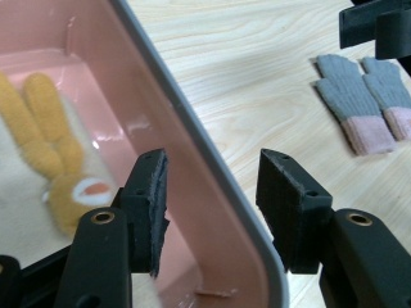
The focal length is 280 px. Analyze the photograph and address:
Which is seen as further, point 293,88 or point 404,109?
point 404,109

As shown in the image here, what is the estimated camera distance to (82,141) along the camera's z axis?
0.640ft

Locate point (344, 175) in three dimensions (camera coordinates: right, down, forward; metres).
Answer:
(0.168, 0.026, 0.347)

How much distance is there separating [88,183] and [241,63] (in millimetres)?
250

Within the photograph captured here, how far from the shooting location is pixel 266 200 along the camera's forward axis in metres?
0.097

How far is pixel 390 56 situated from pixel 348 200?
0.218 metres

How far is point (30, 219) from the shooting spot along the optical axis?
0.146 meters

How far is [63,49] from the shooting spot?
23.6 cm

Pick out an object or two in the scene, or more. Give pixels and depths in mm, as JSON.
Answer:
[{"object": "grey gloves", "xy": [366, 102], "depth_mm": 409}, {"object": "fluffy gloves", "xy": [13, 148], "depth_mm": 164}]

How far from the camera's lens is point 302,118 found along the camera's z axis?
353 mm

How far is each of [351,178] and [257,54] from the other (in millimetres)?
194

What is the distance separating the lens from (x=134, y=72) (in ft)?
0.628

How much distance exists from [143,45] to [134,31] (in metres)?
0.012

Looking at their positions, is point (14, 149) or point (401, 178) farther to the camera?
point (401, 178)

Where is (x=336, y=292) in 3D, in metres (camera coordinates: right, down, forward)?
(0.031, 0.033, 0.067)

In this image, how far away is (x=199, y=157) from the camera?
170 mm

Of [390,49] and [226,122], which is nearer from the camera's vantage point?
[390,49]

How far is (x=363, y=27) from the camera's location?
7.33 inches
